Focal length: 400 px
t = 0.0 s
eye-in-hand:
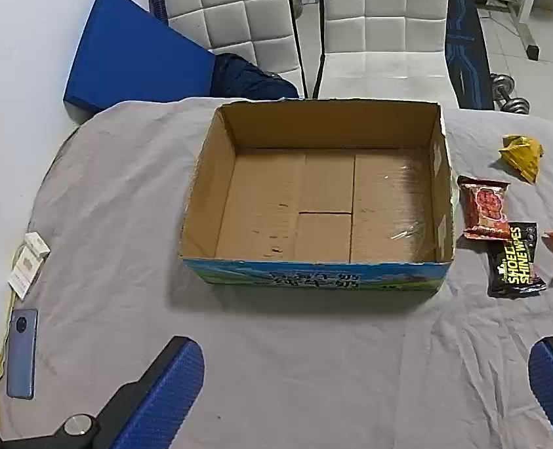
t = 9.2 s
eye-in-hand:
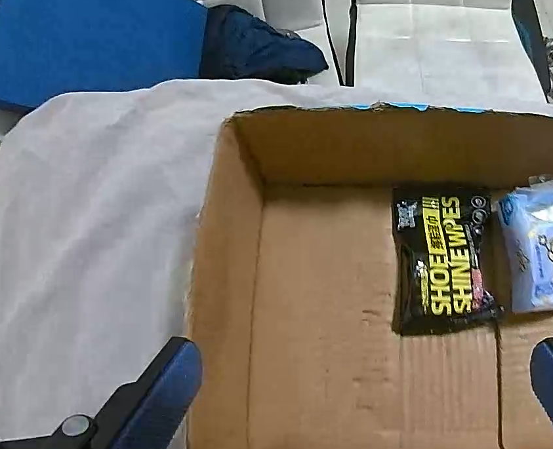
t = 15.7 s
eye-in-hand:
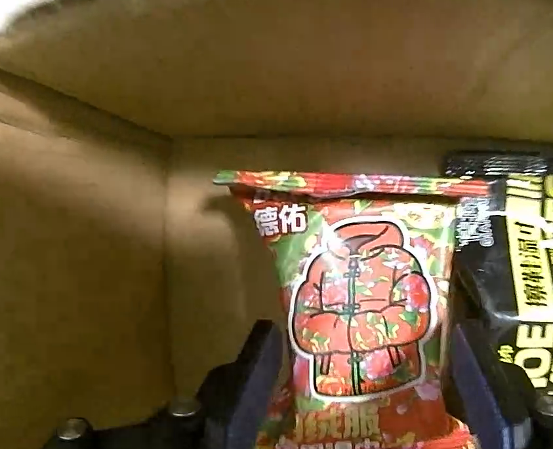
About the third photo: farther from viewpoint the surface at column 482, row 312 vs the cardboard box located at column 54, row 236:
The surface at column 482, row 312.
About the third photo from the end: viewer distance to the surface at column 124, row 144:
70.8 centimeters.
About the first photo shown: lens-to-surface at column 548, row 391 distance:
8.3 centimeters.
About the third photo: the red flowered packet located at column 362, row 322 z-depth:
11.4 centimeters.
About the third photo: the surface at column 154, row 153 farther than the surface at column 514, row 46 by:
9.0 centimeters.
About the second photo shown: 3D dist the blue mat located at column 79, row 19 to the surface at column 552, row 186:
62.8 centimeters.
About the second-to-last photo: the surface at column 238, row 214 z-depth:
29.0 centimeters.
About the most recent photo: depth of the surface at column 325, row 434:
11.5 centimeters.
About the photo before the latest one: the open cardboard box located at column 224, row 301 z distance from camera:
25.6 centimeters.
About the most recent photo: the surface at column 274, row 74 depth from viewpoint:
8.3 centimeters.
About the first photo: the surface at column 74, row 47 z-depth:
73.7 centimeters.
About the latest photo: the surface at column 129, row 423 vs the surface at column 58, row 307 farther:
The surface at column 129, row 423.
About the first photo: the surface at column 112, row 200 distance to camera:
65.5 centimeters.
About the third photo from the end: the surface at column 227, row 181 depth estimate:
63.1 centimeters.
